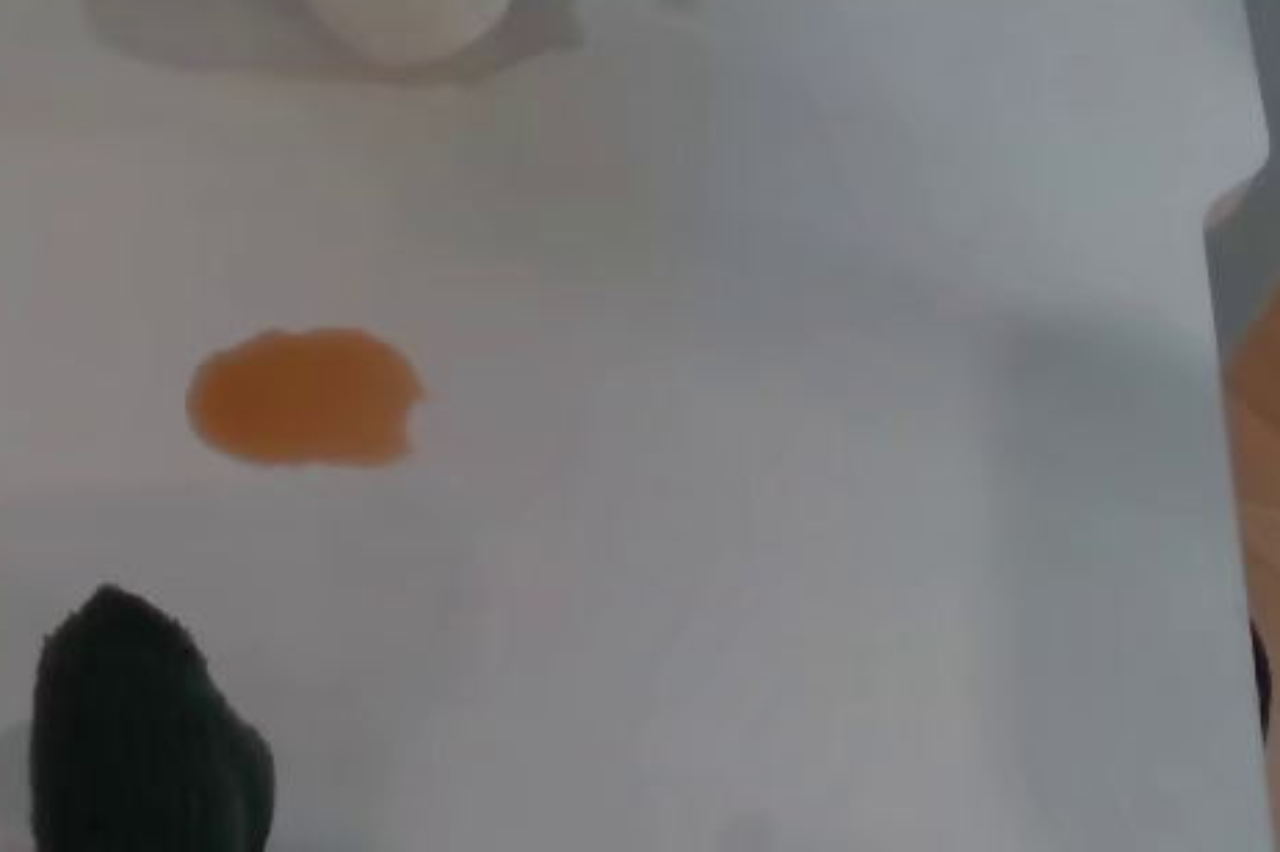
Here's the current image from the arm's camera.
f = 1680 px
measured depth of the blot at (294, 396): 13.7 in
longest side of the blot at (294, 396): 1.9 in
